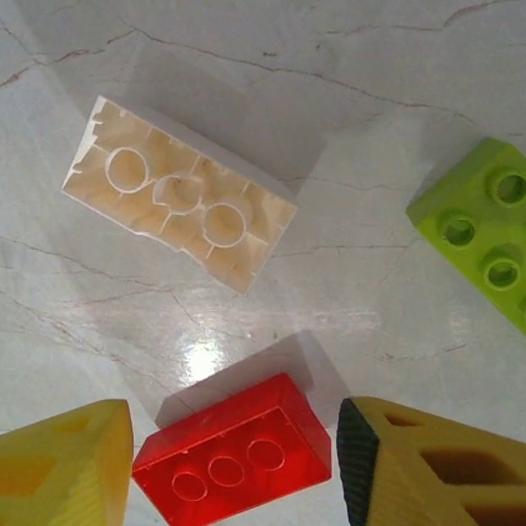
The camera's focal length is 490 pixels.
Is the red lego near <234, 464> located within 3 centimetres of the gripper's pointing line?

Nope

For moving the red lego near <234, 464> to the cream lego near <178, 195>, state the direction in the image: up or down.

up

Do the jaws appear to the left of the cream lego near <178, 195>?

Nope

